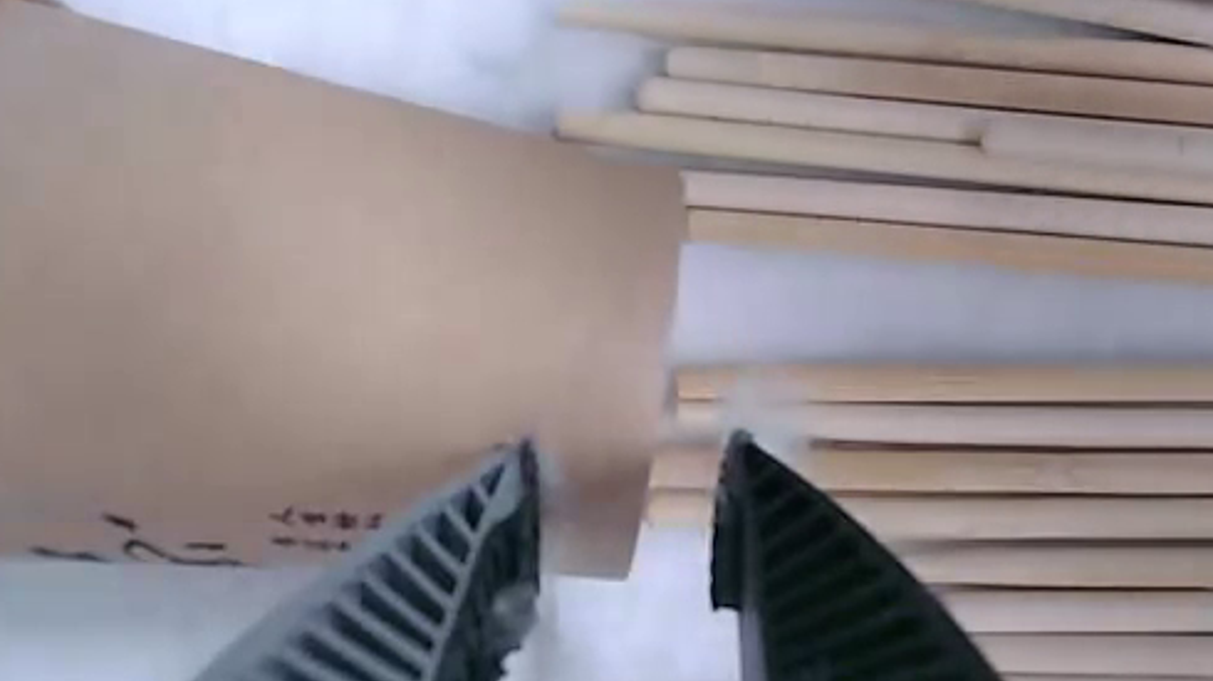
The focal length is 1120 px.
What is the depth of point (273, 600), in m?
0.17
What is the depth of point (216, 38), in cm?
18.2
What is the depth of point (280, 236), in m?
0.14
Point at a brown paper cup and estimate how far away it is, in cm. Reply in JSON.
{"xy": [162, 298], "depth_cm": 13.3}
